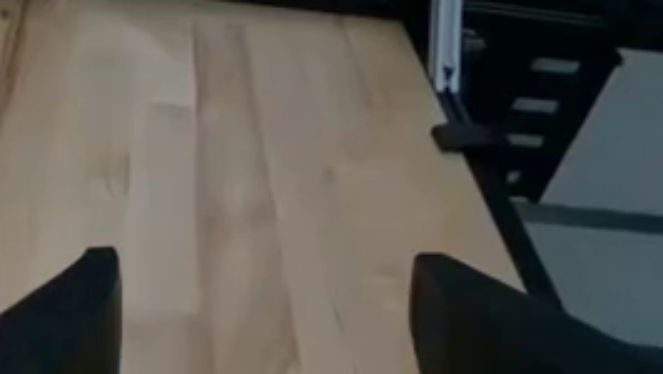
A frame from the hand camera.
### The surface at (x=484, y=28) or the surface at (x=390, y=300), farther from camera?
the surface at (x=484, y=28)

### Quick one: depth of the surface at (x=651, y=178)?
237.7 cm

### Say which is more distant from the camera: the surface at (x=190, y=56) or the surface at (x=631, y=275).
the surface at (x=631, y=275)

### The surface at (x=375, y=327) — depth?
46.8 cm

### Depth of the surface at (x=213, y=93) from the viewer?
60.8 cm

